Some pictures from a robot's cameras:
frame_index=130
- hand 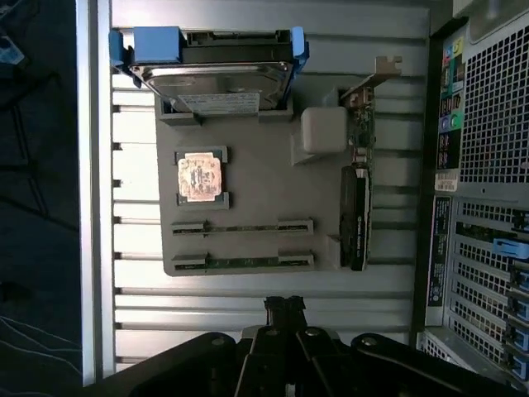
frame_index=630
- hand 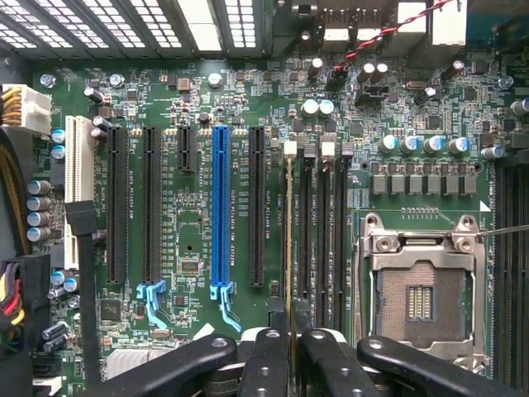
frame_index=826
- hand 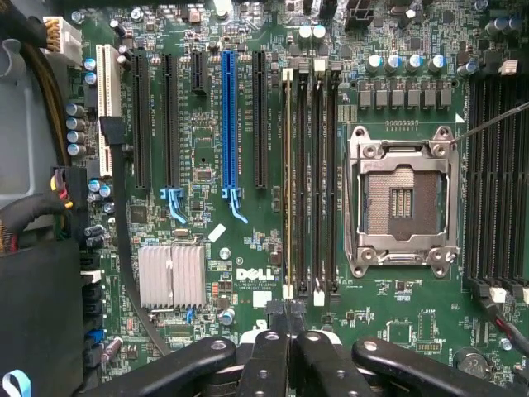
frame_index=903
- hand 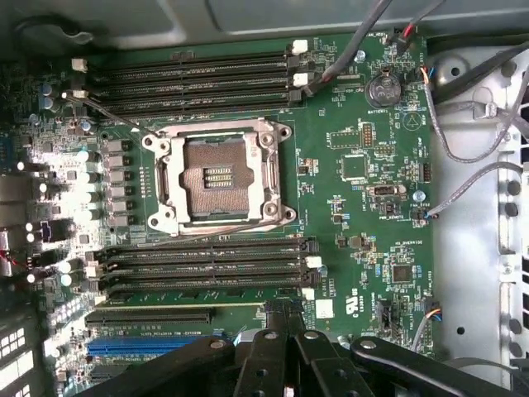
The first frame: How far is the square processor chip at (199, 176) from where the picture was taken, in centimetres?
33.2cm
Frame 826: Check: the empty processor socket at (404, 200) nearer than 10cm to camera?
No
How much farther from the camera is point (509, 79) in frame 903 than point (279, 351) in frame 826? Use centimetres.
12.7cm
